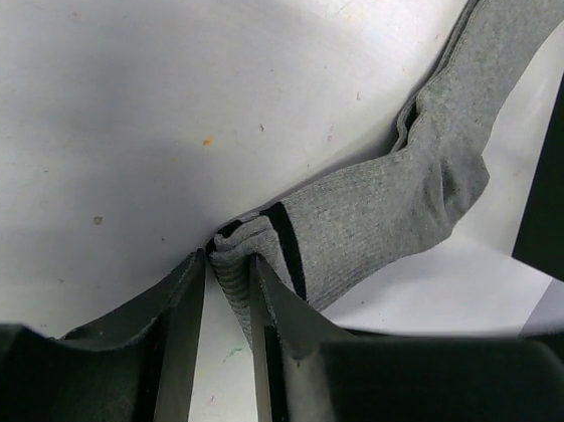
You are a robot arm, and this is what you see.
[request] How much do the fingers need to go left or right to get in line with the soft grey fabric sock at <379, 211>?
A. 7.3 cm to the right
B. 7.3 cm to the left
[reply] A
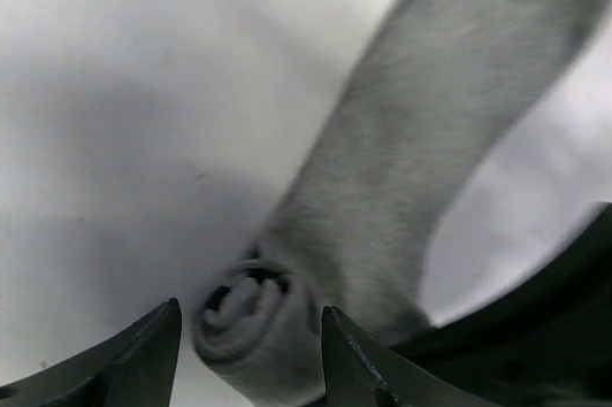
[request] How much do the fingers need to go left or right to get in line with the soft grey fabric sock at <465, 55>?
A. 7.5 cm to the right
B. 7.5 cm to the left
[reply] A
